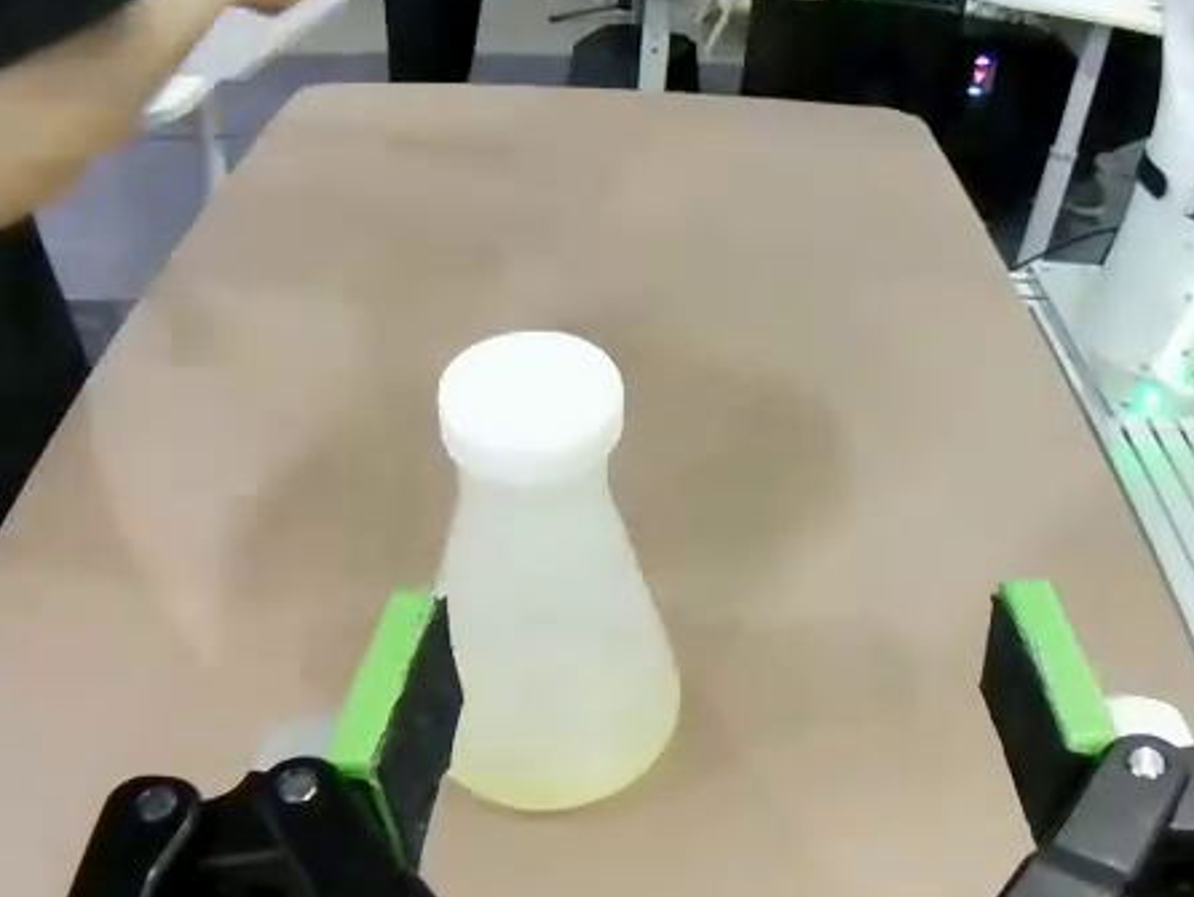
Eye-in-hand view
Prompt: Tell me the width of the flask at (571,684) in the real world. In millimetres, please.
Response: 61 millimetres

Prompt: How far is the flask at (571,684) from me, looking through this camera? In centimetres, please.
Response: 29.2 centimetres

